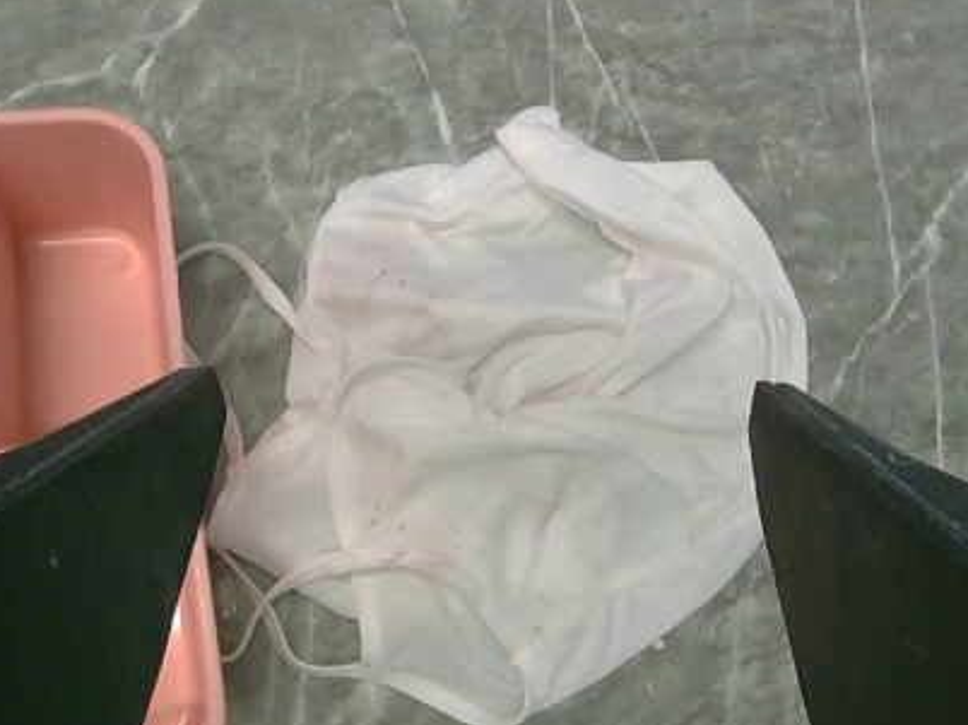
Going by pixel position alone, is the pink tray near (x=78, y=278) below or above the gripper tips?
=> above
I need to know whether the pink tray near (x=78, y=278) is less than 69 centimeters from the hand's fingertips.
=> yes
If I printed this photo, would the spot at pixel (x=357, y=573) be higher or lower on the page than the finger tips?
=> lower
